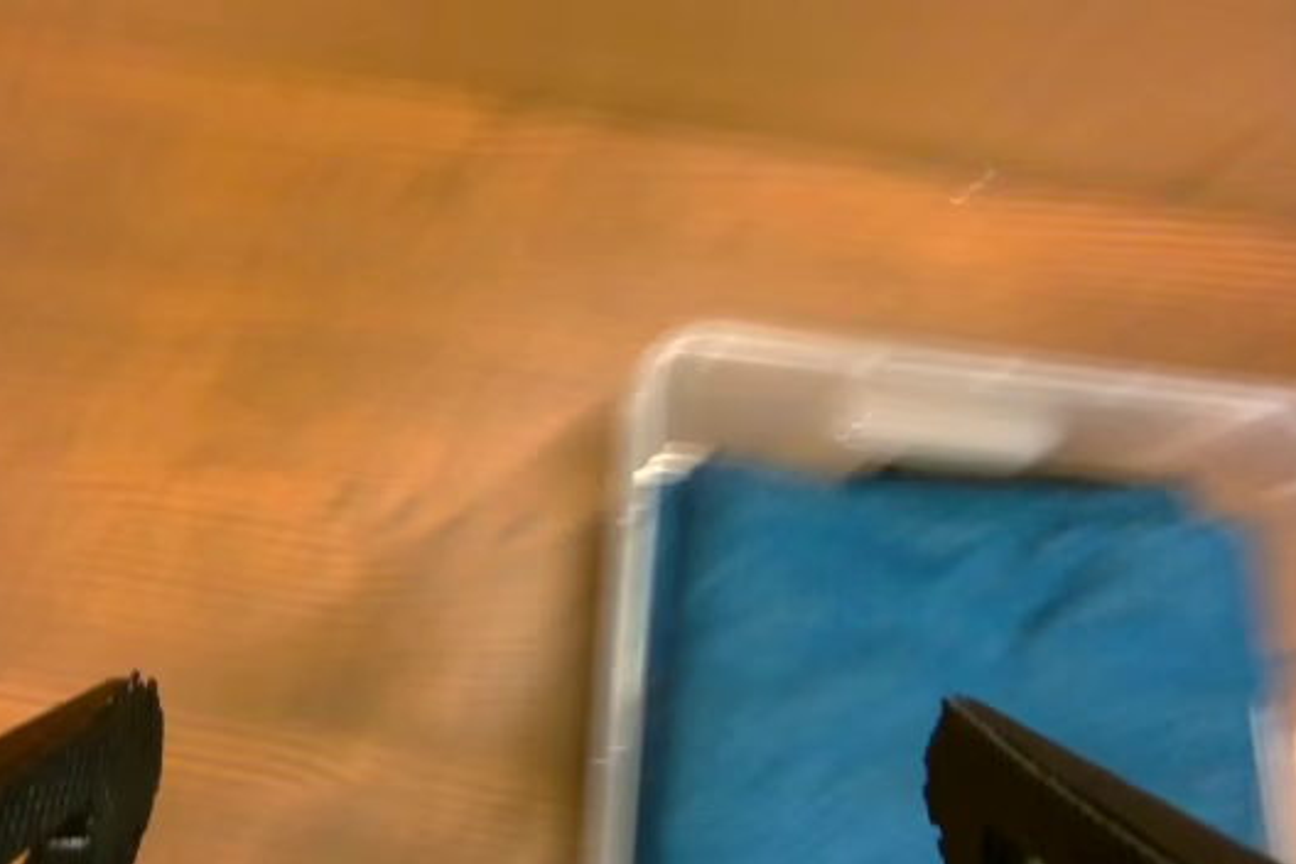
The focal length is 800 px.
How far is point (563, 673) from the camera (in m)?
0.40
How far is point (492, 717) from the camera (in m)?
0.39
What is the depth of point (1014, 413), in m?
0.32
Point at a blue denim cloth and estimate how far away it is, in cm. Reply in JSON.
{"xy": [867, 597], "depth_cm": 29.0}
